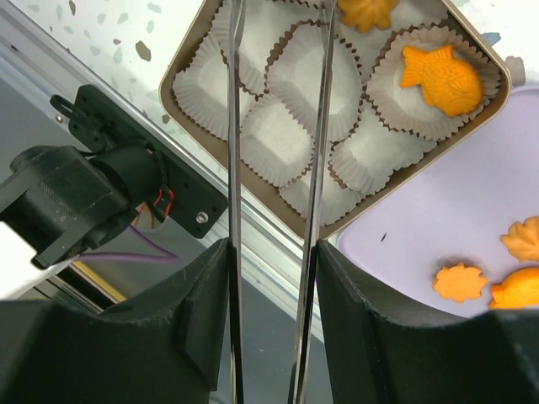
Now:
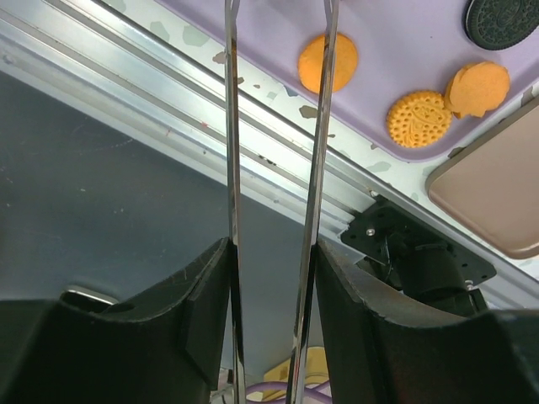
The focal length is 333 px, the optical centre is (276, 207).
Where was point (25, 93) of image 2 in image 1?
[258, 295]
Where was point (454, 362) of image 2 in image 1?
on the gripper
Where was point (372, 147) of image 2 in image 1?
hidden
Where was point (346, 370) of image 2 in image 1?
on the gripper
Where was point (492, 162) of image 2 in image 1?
out of view
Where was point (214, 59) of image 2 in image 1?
hidden
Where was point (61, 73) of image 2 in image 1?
[286, 293]
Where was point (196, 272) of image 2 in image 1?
on the gripper
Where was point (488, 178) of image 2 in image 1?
out of view
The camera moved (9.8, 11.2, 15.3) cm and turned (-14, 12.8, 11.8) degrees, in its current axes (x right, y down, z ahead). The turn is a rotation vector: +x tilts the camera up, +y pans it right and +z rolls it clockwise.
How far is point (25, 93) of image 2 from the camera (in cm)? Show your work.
Match in image 1: (258, 295)
Lens distortion: small
Corrected for the turn = (258, 295) rotated by (14, -12.8, -11.8) degrees = (194, 223)
Parallax in x = 194 - 25 = 169 px
Pixels from centre = 194 - 276 = -82 px
Depth = (focal length * move right - pixels from centre * move ahead) / parallax = (333 * 9.8 - (-82) * 15.3) / 169 = (3263.4 - (-1254.6)) / 169 = 4518 / 169 = 26.7 cm
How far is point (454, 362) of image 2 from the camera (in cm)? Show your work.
Match in image 1: it moves with the camera, so can't triangulate
Depth by eye ≈ 4.1 cm
